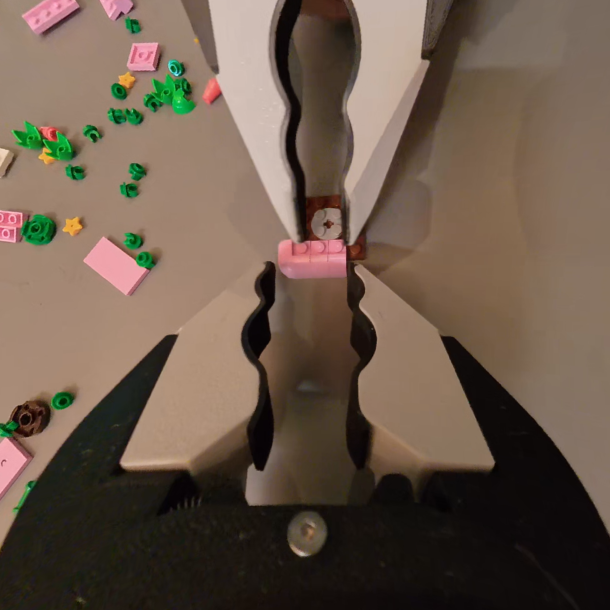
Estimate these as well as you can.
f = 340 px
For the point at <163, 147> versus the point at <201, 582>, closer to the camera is the point at <201, 582>.
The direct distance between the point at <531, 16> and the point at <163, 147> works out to 205 mm.
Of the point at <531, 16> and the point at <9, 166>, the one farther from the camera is the point at <9, 166>.
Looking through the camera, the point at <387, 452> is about 68 mm away.
